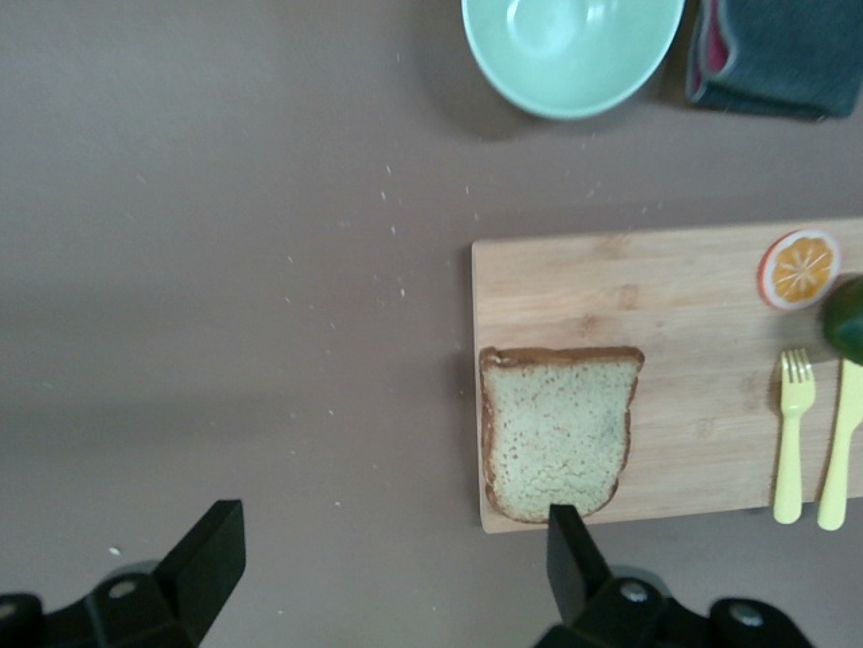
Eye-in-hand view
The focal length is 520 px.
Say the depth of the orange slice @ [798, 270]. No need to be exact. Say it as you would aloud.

Thirty-six centimetres.

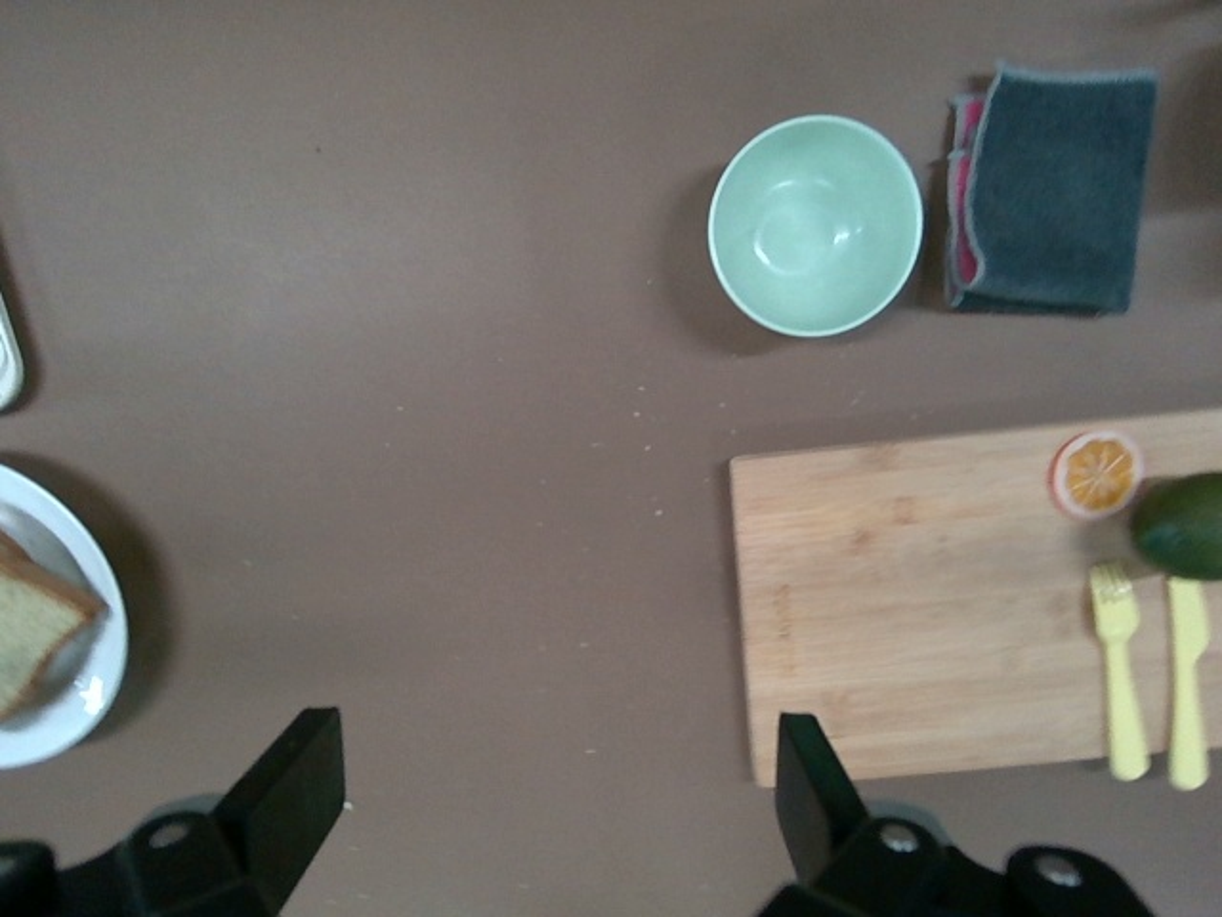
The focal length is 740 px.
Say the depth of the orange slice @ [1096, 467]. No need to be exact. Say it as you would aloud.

Forty-seven centimetres.

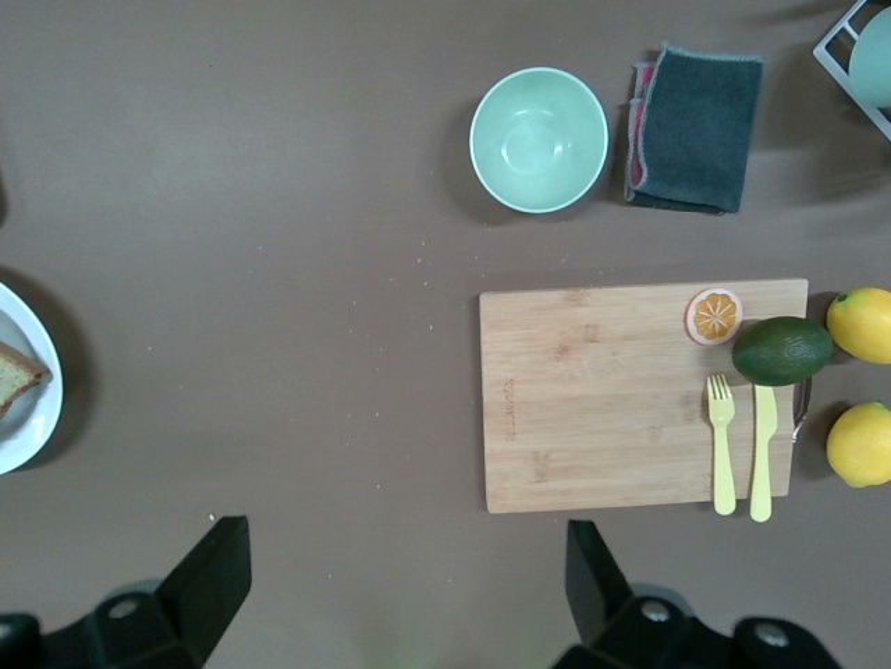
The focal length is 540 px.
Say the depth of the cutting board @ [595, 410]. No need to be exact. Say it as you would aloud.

Fifty-five centimetres.

